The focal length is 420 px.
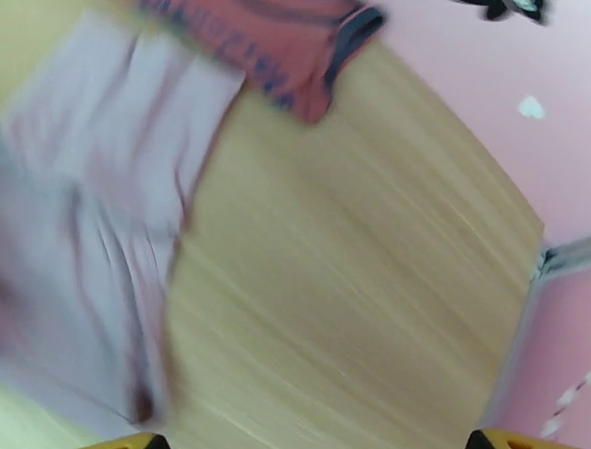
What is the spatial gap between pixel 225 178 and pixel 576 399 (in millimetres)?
485

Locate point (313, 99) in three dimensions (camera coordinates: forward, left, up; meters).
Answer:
(0.418, -0.018, 0.130)

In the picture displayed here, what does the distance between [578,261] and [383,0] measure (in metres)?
0.493

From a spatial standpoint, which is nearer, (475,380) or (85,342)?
(85,342)

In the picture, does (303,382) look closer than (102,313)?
No

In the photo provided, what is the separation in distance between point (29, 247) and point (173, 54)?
239mm

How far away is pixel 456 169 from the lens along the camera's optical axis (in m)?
0.516

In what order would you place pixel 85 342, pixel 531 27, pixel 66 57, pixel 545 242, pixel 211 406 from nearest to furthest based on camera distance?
pixel 85 342, pixel 211 406, pixel 66 57, pixel 531 27, pixel 545 242

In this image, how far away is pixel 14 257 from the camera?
0.899 feet

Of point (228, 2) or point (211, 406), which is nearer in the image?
point (211, 406)

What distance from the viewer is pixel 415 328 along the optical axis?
412mm

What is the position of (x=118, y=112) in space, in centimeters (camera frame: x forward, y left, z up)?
(35.0, 16.4, 10.5)

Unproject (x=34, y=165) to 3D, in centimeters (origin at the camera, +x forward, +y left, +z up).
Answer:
(30.2, 22.7, 5.5)

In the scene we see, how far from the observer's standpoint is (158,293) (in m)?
0.319

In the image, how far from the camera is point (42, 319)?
0.890 feet

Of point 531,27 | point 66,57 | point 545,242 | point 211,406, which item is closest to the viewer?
point 211,406

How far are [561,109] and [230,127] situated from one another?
42.1 centimetres

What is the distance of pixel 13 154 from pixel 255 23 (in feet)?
0.961

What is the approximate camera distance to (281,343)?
1.143 feet

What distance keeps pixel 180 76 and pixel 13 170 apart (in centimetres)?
18.9

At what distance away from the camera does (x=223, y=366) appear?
0.321 meters

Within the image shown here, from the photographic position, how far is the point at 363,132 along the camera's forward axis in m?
0.464

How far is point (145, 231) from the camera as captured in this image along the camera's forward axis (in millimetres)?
329
